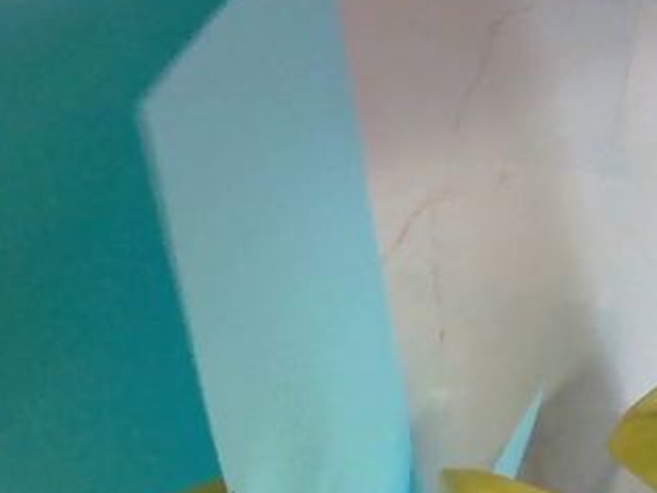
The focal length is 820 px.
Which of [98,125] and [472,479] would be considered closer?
[472,479]

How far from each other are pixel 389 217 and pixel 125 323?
7.0 centimetres

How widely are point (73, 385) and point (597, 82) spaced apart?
20.4cm

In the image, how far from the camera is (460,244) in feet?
0.67

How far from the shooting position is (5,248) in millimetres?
104

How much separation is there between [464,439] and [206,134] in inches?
5.24

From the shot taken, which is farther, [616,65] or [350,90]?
[616,65]

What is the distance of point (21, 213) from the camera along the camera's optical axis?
0.10 metres

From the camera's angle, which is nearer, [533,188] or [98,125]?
[98,125]

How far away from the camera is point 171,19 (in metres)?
0.12

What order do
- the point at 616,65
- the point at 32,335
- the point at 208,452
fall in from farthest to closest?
the point at 616,65 → the point at 208,452 → the point at 32,335

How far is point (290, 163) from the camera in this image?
5.43 inches

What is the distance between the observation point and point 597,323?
297 millimetres

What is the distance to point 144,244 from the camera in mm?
121

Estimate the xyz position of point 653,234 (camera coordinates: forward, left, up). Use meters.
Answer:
(0.342, -0.137, 0.005)

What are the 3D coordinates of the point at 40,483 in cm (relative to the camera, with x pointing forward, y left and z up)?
(11.4, 4.0, -3.3)

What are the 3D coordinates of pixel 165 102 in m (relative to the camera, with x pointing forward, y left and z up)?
(0.116, 0.023, 0.020)

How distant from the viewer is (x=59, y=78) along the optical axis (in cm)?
10.6

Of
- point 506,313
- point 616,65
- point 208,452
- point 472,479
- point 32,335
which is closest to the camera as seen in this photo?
point 472,479

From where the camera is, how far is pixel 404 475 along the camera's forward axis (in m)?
0.19

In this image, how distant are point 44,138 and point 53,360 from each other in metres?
0.03

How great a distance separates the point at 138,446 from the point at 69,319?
2.6 centimetres
